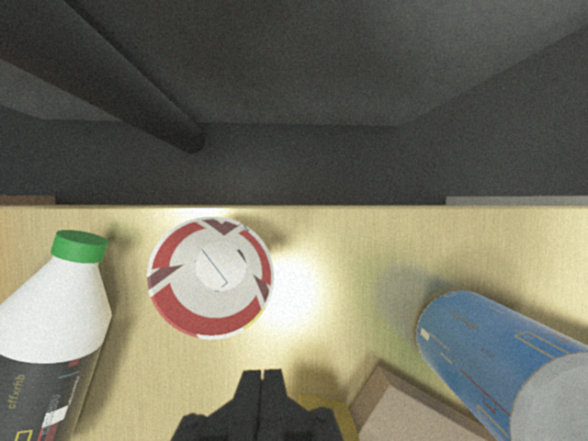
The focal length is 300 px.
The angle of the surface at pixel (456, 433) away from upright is 90°.
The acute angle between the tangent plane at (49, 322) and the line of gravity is 56°.
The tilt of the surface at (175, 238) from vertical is 27°.
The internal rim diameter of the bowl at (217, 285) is 7.8 centimeters.
